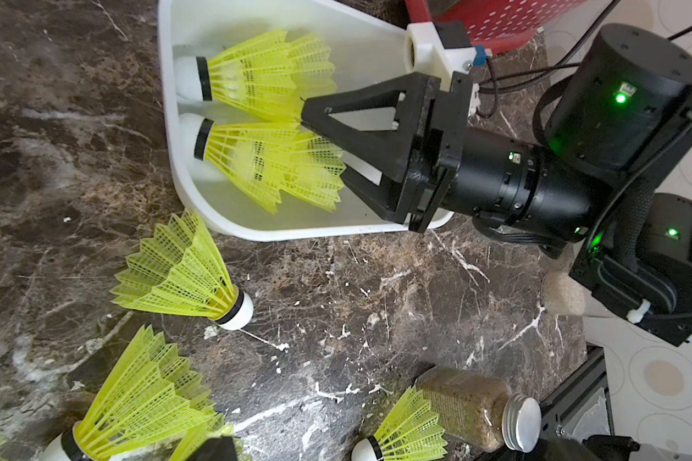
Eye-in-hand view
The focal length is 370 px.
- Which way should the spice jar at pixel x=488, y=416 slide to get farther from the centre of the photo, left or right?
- right
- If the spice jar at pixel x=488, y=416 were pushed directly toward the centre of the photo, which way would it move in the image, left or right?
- left
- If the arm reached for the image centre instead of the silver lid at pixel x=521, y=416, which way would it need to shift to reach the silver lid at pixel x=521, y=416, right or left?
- right
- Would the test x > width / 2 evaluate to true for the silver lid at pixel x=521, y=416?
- yes
